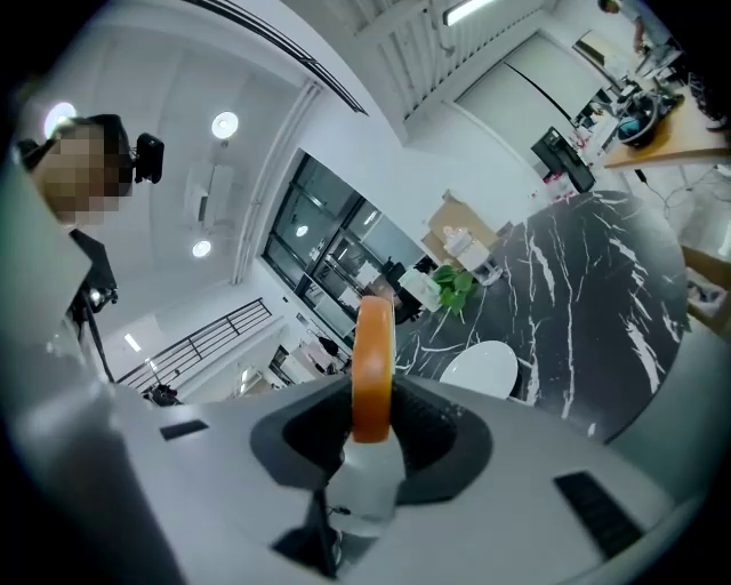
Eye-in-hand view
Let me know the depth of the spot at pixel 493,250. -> ~0.6m
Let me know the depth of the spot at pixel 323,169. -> ~3.5m
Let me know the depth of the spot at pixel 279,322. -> ~5.1m
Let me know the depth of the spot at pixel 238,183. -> ~3.4m
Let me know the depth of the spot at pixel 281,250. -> ~4.8m
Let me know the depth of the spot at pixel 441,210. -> ~2.7m
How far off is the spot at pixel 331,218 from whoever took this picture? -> ~3.9m
